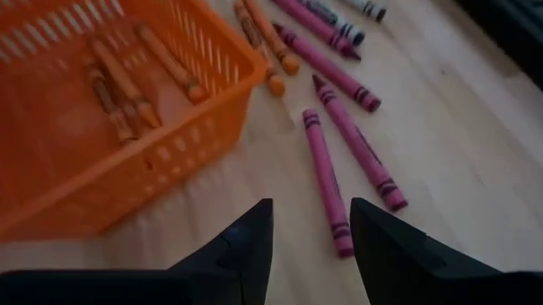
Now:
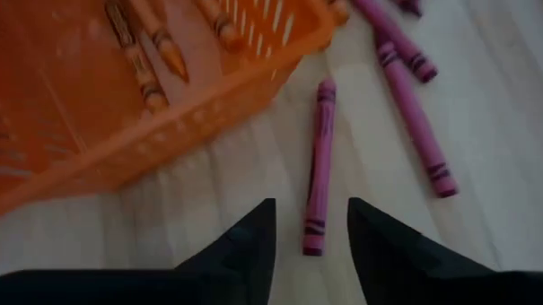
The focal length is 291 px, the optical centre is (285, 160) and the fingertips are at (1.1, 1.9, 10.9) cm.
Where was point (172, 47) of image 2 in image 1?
[148, 107]
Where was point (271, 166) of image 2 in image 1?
[243, 200]
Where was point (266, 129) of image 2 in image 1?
[235, 168]
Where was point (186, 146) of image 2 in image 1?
[163, 188]
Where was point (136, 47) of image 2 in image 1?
[118, 112]
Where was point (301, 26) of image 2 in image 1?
[243, 71]
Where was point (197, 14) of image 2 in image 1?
[170, 81]
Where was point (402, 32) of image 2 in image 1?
[344, 73]
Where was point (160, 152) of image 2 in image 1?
[136, 192]
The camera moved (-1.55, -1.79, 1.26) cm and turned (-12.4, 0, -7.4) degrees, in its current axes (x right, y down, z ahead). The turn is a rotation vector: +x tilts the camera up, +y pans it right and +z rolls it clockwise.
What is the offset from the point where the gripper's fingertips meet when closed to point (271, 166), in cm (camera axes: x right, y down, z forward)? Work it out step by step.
Match in image 1: (243, 200)
Lens distortion: small
Corrected for the turn = (243, 200) rotated by (12.4, 0, 7.4) degrees = (242, 131)
Disparity in y = 131 - 166 = -35 px
Pixels from centre = 131 - 160 = -29 px
Depth = (focal length * move down - pixels from centre * move ahead) / disparity = (291 * (-1.79) - (-29) * 1.26) / (-35) = (-520.89 - (-36.54)) / (-35) = -484.35 / (-35) = 13.8 cm
Right of the camera = (x - centre x) * depth / focal length = (271 - 285) * 13.8 / 291 = -0.7 cm
Down from the camera = (y - centre y) * depth / focal length = (166 - 160) * 13.8 / 291 = 0.3 cm
Offset = (right, down, depth) - fingertips = (-0.7, 0.3, 13.8) - (1.1, 1.9, 10.9) = (-1.8, -1.6, 2.9) cm
Between the fingers? no
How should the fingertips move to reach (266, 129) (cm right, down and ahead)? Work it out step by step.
Match in image 1: (235, 168)
Lens distortion: small
Corrected for the turn = (235, 168) rotated by (12.4, 0, 7.4) degrees = (237, 98)
Disparity in y = 98 - 129 = -31 px
Pixels from centre = 98 - 160 = -62 px
Depth = (focal length * move down - pixels from centre * move ahead) / disparity = (291 * (-1.79) - (-62) * 1.26) / (-31) = (-520.89 - (-78.12)) / (-31) = -442.77 / (-31) = 14.3 cm
Right of the camera = (x - centre x) * depth / focal length = (266 - 285) * 14.3 / 291 = -0.9 cm
Down from the camera = (y - centre y) * depth / focal length = (129 - 160) * 14.3 / 291 = -1.5 cm
Offset = (right, down, depth) - fingertips = (-0.9, -1.5, 14.3) - (1.1, 1.9, 10.9) = (-2.0, -3.4, 3.4) cm
Between the fingers? no
